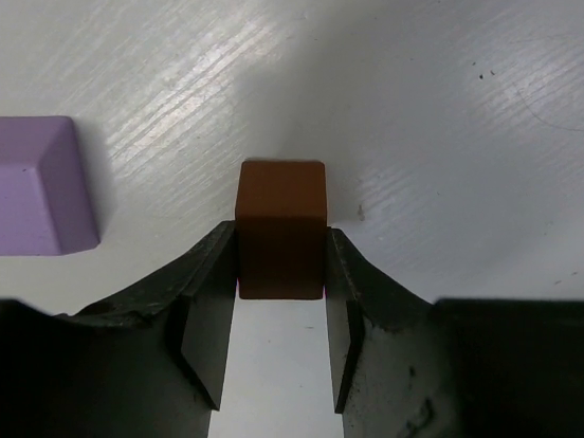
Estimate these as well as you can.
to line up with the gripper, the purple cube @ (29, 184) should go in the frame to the right.
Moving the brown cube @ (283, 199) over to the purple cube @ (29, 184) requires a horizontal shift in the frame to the left.
